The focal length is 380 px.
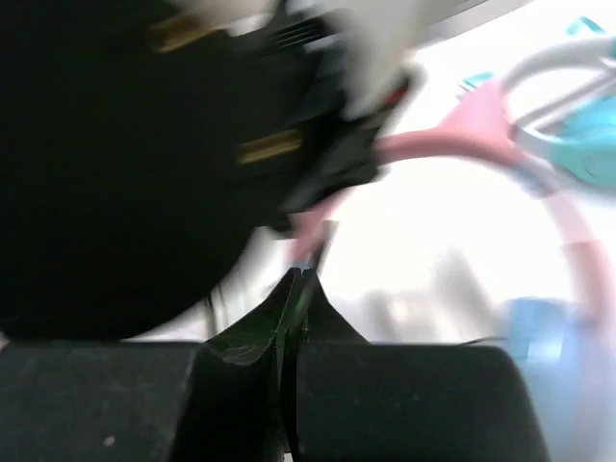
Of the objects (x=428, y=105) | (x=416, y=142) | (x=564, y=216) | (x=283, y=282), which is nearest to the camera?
(x=283, y=282)

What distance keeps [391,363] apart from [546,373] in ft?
1.13

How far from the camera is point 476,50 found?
1.585ft

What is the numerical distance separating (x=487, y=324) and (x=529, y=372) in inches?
1.92

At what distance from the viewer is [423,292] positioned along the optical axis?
0.36 metres

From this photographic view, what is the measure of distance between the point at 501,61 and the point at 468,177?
0.589 ft

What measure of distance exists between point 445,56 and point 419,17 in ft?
1.46

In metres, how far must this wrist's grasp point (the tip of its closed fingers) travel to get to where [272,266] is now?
0.26

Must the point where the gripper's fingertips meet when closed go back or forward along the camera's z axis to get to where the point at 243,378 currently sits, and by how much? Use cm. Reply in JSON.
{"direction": "back", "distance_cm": 10.5}

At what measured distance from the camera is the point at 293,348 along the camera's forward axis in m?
0.07

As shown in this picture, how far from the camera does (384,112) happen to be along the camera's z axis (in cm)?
13.7

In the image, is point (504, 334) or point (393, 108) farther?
point (504, 334)

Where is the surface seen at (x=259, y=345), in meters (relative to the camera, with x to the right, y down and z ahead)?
(-0.011, 0.023, 0.075)

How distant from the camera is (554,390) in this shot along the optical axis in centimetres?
29.9

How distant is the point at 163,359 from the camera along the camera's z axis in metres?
0.03

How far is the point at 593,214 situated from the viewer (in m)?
0.36

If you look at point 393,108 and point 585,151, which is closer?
point 393,108

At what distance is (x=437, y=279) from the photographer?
1.191 ft

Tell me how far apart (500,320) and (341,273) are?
15.3 cm

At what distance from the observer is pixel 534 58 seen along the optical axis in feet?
1.43

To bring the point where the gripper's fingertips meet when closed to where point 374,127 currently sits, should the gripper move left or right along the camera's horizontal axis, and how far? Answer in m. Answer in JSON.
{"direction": "right", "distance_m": 0.028}

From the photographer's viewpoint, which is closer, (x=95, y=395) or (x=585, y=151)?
(x=95, y=395)

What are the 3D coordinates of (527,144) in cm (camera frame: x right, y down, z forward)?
(21.5, -8.5, 38.1)

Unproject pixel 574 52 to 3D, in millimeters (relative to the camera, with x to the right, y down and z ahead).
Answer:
(297, -203, 431)

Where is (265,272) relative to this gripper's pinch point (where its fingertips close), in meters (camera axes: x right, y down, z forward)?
(-0.049, 0.028, 0.253)

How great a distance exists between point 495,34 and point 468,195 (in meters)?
0.25

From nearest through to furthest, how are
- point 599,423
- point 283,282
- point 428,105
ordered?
point 283,282, point 599,423, point 428,105
